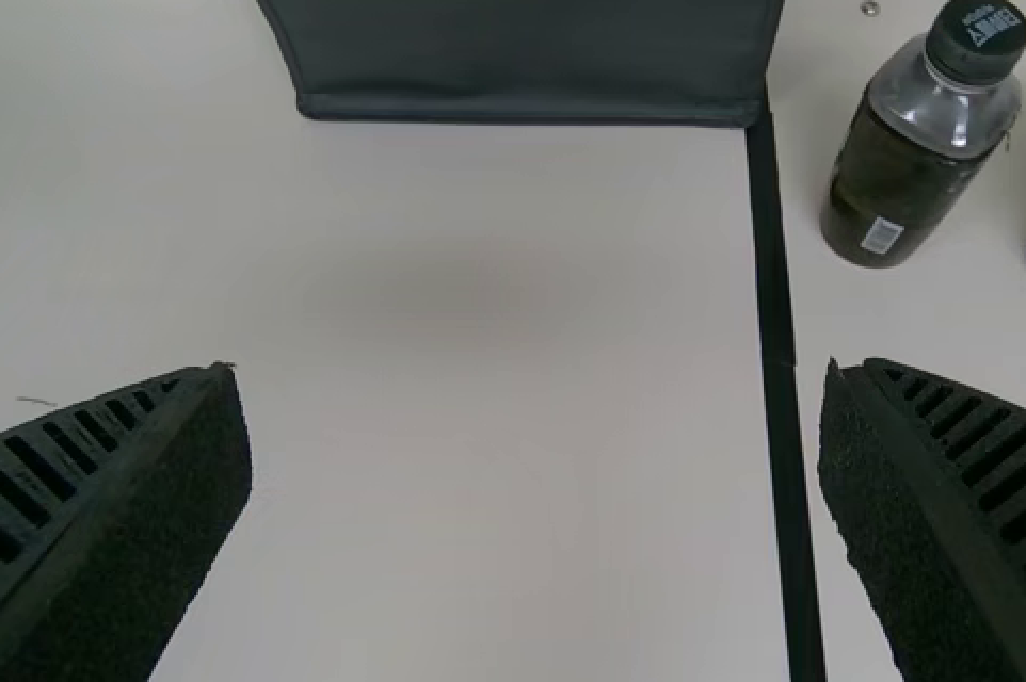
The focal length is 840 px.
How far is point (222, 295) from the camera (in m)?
0.484
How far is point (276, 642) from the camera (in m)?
0.405
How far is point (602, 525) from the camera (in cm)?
43.3
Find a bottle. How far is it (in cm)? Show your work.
Position in the image: (937, 109)
Edge pixels: (869, 86), (979, 170)
Size in pixels = sqrt((979 - 869)^2 + (170 - 86)^2) = 138 px
Physical size ≈ 6.7 cm
Distance from the camera = focal length * physical size / size in pixels = 840 * 6.7 / 138 = 40.8 cm
